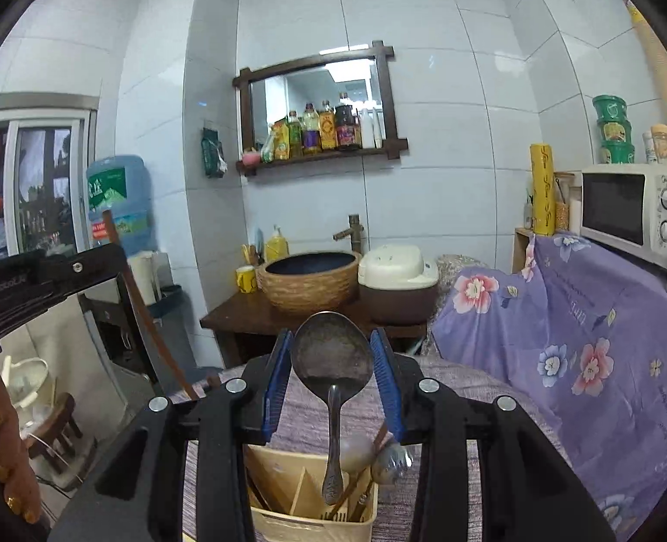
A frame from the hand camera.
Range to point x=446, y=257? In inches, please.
~40.5in
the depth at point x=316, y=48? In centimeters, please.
~94.3cm
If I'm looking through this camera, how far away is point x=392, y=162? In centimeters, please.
~105.1cm
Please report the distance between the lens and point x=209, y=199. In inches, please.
~38.4in
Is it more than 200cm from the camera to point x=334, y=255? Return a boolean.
false
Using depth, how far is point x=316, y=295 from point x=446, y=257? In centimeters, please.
~57.4cm
